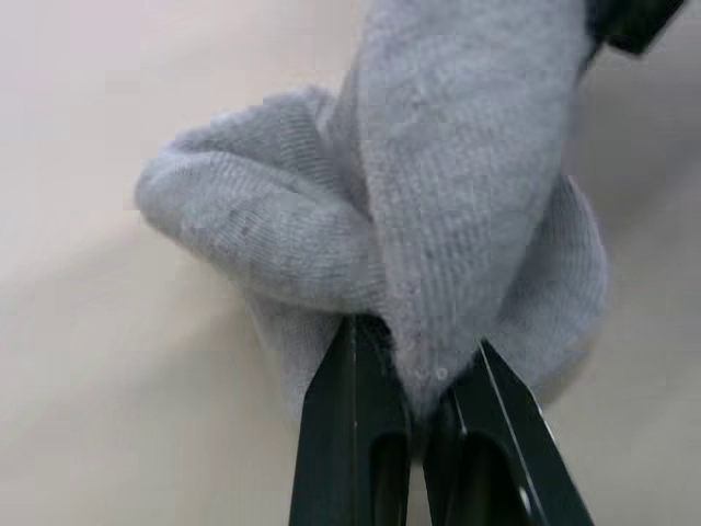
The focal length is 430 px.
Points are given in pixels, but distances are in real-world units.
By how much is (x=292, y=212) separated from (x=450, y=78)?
33 mm

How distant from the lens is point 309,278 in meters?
0.072

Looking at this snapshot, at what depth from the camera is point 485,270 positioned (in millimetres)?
61

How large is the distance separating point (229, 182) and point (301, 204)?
14 millimetres

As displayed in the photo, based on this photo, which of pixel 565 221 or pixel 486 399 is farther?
pixel 565 221

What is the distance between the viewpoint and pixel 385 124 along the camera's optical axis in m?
0.061

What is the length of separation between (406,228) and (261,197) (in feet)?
0.096

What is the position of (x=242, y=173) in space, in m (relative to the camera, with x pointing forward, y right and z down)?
(0.080, -0.020, -0.016)

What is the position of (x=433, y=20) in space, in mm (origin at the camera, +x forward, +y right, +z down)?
(60, 12, -34)

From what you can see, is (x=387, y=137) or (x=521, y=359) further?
(x=521, y=359)

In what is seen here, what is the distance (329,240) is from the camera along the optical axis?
71mm

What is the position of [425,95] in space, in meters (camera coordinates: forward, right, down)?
(0.059, 0.010, -0.023)

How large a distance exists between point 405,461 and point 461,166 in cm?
4.2

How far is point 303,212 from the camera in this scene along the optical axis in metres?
0.075

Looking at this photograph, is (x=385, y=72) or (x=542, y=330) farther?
(x=542, y=330)

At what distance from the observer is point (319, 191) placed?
0.275 ft

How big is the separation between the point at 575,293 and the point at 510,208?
0.042m

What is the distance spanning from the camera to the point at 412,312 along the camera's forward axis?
6.2 cm

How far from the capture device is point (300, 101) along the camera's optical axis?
9.7 cm

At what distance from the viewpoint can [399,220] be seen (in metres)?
0.060
